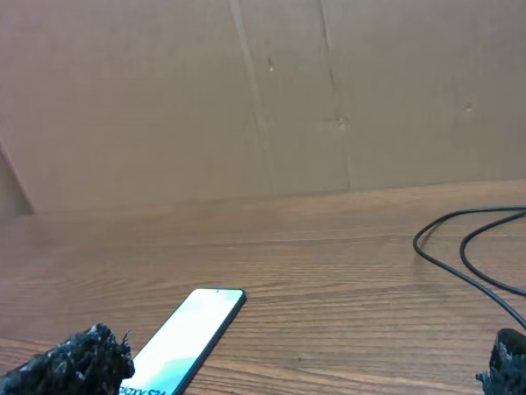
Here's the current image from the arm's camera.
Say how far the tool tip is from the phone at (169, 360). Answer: 315 mm away.
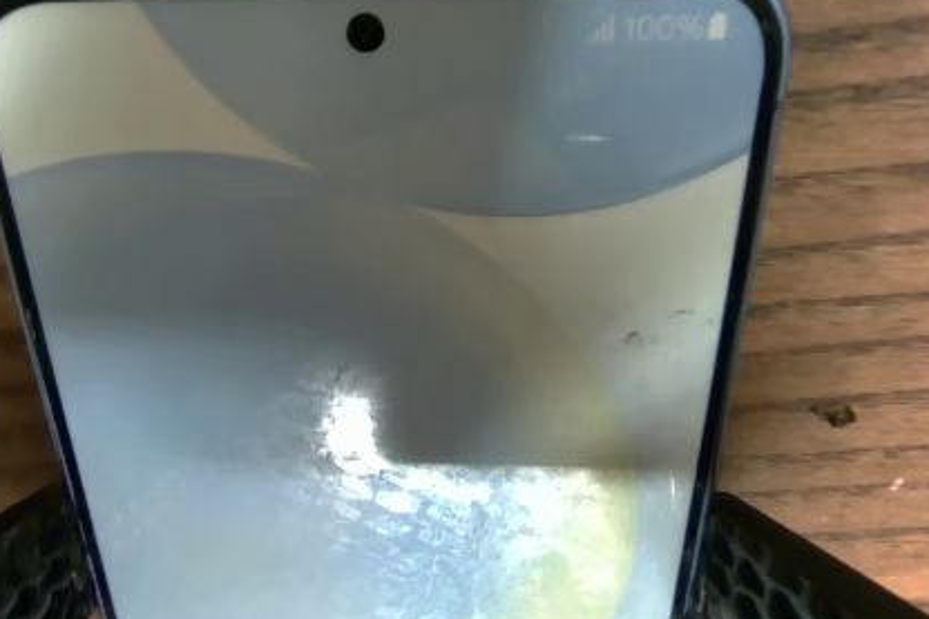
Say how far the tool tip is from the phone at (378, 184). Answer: 48 mm away.
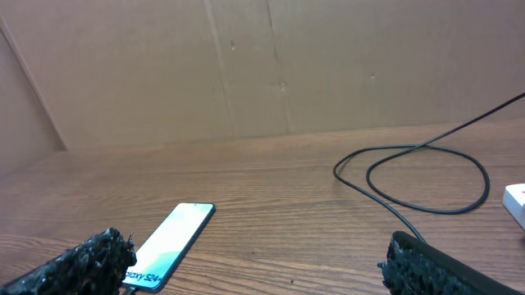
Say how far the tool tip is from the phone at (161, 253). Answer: 315 mm away.
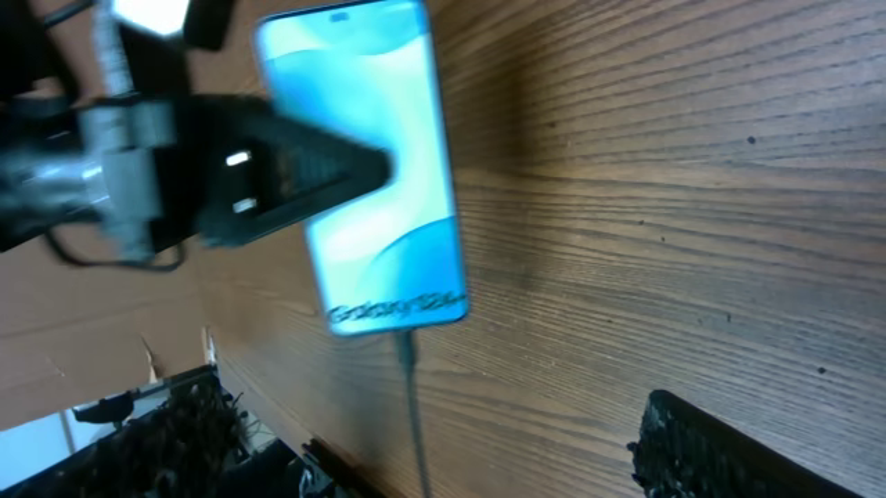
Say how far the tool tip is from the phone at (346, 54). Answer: 165 mm away.
